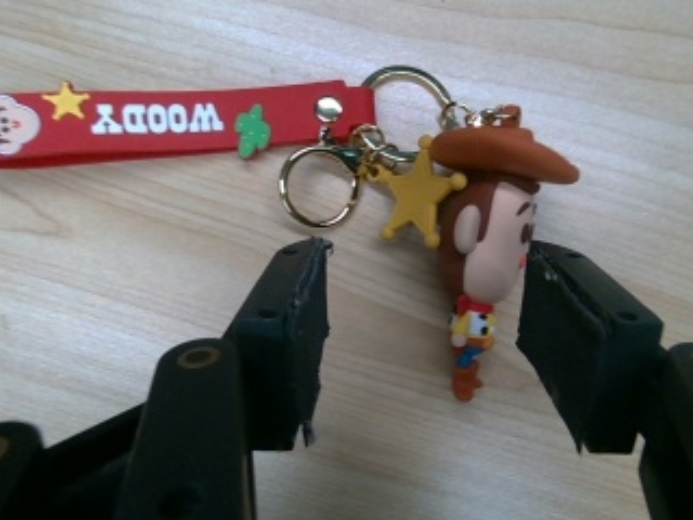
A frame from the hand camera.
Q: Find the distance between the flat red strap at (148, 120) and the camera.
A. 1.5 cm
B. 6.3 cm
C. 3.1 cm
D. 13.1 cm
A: D. 13.1 cm
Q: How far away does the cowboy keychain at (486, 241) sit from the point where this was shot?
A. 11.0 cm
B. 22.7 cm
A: A. 11.0 cm
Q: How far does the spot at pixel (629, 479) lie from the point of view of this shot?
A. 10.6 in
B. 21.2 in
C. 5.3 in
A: C. 5.3 in
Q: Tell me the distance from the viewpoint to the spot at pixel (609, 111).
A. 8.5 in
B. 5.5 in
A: B. 5.5 in
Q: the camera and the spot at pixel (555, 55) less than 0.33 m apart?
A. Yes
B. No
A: A. Yes
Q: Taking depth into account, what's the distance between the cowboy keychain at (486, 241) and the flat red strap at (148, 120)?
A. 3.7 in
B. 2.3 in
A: A. 3.7 in
